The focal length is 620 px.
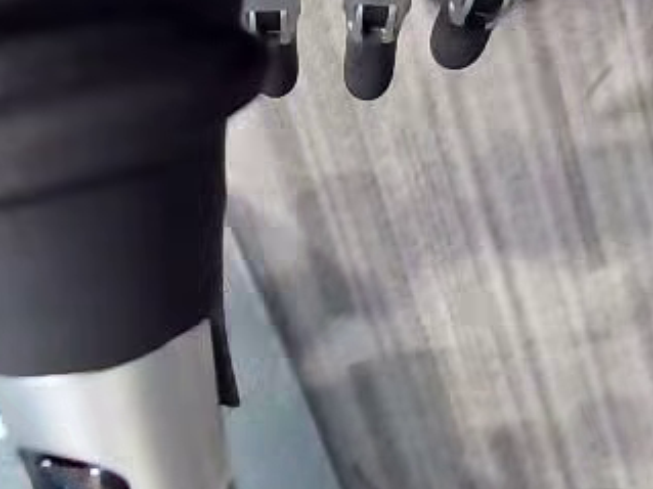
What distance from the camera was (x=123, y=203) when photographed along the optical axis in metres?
0.06

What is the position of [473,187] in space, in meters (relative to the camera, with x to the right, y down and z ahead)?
(0.111, -0.044, 0.481)

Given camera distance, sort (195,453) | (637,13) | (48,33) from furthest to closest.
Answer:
(637,13)
(195,453)
(48,33)

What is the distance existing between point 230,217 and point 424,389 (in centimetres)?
22.5

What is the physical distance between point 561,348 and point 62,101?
0.49m

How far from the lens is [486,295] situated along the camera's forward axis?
1.637 feet

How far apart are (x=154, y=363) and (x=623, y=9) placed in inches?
17.84

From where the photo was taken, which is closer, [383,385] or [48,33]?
[48,33]

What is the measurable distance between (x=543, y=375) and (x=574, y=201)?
0.14 meters

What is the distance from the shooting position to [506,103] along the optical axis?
0.46m

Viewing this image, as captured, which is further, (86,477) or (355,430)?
(355,430)

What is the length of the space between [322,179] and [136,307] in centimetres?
45.8

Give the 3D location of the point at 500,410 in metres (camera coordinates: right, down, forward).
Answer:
(0.142, 0.136, 0.520)

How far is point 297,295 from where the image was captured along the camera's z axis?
1.798ft

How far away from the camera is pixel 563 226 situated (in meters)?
0.47

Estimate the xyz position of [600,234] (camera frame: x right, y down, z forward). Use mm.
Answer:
(196, -8, 464)

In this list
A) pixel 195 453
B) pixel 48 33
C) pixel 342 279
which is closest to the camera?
pixel 48 33

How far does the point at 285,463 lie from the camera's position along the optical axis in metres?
0.57

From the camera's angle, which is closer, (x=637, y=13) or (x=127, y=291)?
(x=127, y=291)

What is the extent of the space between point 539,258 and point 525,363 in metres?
0.09

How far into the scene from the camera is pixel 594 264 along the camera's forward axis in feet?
1.54

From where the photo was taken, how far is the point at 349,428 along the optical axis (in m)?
0.57

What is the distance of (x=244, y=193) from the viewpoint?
0.54 meters
